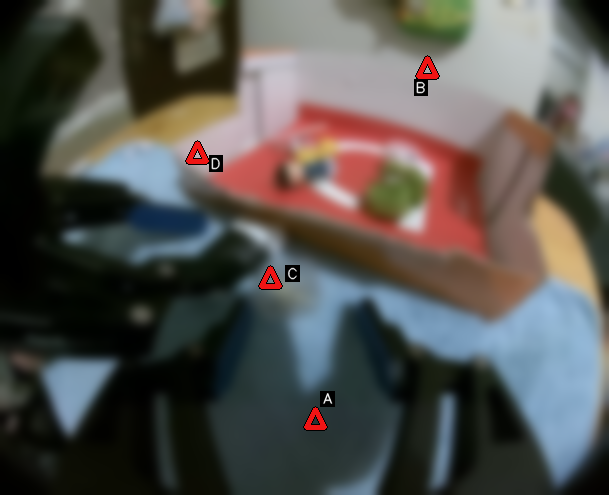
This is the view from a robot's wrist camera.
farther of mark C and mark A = mark C
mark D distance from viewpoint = 186 mm
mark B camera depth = 772 mm
